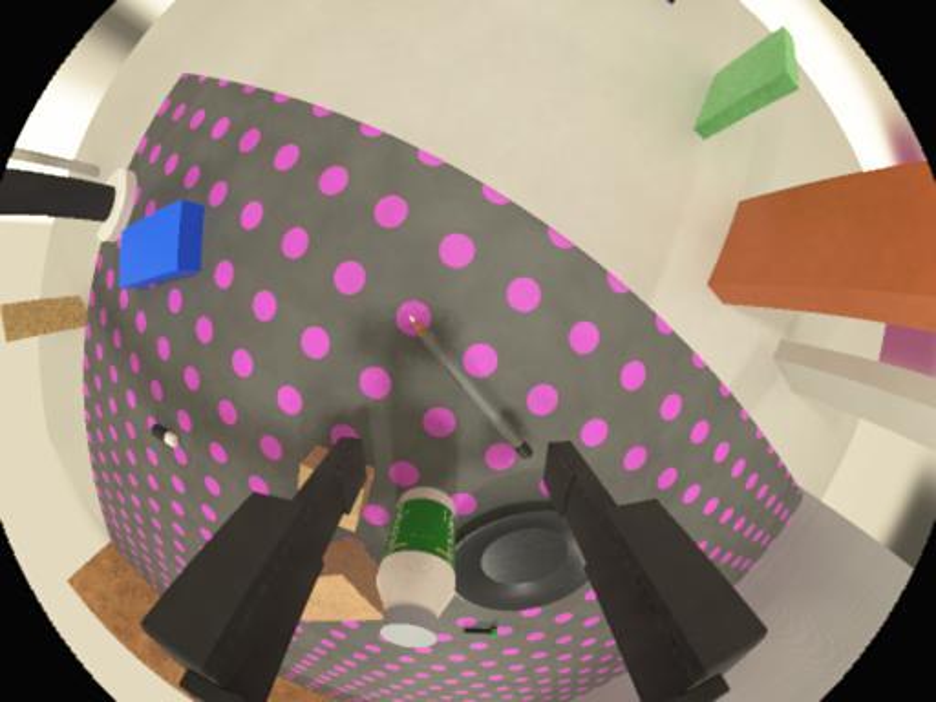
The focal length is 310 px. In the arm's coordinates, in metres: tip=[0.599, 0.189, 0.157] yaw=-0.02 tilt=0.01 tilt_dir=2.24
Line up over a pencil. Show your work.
Pencil: pixel (472, 390)
Going straight down, the gripper lands at: (457, 405)
Offset right in the picture ≈ 0.010 m
Offset up in the picture ≈ 0.013 m
Picture right, in the arm's axes = (cos(yaw), sin(yaw)) = (cos(-0.02), sin(-0.02)) = (1.000, -0.020)
Picture up, in the arm's axes = (-sin(yaw), cos(yaw)) = (0.020, 1.000)
Move = offset right · picture right + offset up · picture up = 0.010 · (1.000, -0.020) + 0.013 · (0.020, 1.000) = (0.010, 0.013) m
Goal = tip + move = (0.599, 0.189) + (0.010, 0.013) = (0.609, 0.202) m
Length of the move = √(0.010² + 0.013²) = 0.016 m
Lined up before moving (within 0.02 m)? 0.016 < 0.02, so yes
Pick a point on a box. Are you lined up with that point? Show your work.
Box: pixel (346, 585)
Going straight down, the gripper lands at: (457, 405)
Offset right in the picture ≈ -0.089 m
Offset up in the picture ≈ -0.151 m
Picture right, in the arm's axes = (cos(yaw), sin(yaw)) = (cos(-0.02), sin(-0.02)) = (1.000, -0.020)
Picture up, in the arm's axes = (-sin(yaw), cos(yaw)) = (0.020, 1.000)
Move = offset right · picture right + offset up · picture up = -0.089 · (1.000, -0.020) + (-0.151) · (0.020, 1.000) = (-0.092, -0.149) m
Goal = tip + move = (0.599, 0.189) + (-0.092, -0.149) = (0.507, 0.040) m
Length of the move = √((-0.092)² + (-0.149)²) = 0.175 m
Lined up (within 0.02 m)? 0.175 ≥ 0.02, so no
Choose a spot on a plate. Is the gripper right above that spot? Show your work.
Plate: pixel (520, 563)
Going straight down, the gripper lands at: (457, 405)
Offset right in the picture ≈ 0.060 m
Offset up in the picture ≈ -0.161 m
Picture right, in the arm's axes = (cos(yaw), sin(yaw)) = (cos(-0.02), sin(-0.02)) = (1.000, -0.020)
Picture up, in the arm's axes = (-sin(yaw), cos(yaw)) = (0.020, 1.000)
Move = offset right · picture right + offset up · picture up = 0.060 · (1.000, -0.020) + (-0.161) · (0.020, 1.000) = (0.057, -0.162) m
Goal = tip + move = (0.599, 0.189) + (0.057, -0.162) = (0.656, 0.027) m
Length of the move = √(0.057² + (-0.162)²) = 0.172 m
Lined up (within 0.02 m)? 0.172 ≥ 0.02, so no
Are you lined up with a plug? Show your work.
Plug: pixel (165, 436)
Going straight down, the gripper lands at: (457, 405)
Offset right in the picture ≈ -0.309 m
Offset up in the picture ≈ -0.059 m
Picture right, in the arm's axes = (cos(yaw), sin(yaw)) = (cos(-0.02), sin(-0.02)) = (1.000, -0.020)
Picture up, in the arm's axes = (-sin(yaw), cos(yaw)) = (0.020, 1.000)
Move = offset right · picture right + offset up · picture up = -0.309 · (1.000, -0.020) + (-0.059) · (0.020, 1.000) = (-0.310, -0.053) m
Goal = tip + move = (0.599, 0.189) + (-0.310, -0.053) = (0.289, 0.136) m
Length of the move = √((-0.310)² + (-0.053)²) = 0.314 m
Lined up (within 0.02 m)? 0.314 ≥ 0.02, so no
